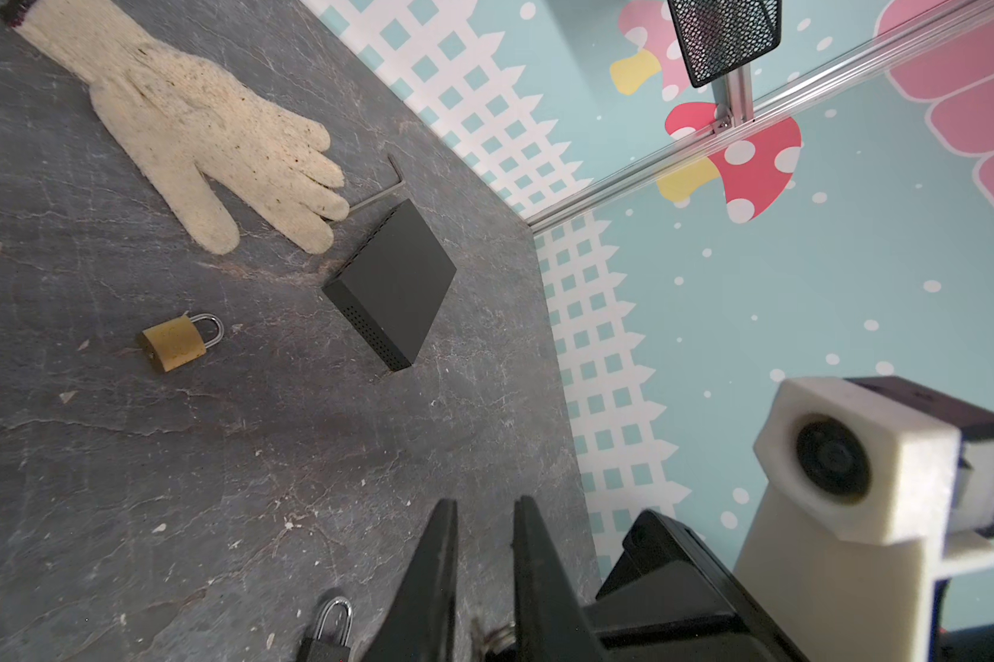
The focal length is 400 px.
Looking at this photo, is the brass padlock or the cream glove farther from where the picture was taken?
cream glove
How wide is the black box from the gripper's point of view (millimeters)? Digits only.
101
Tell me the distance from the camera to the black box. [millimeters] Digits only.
378
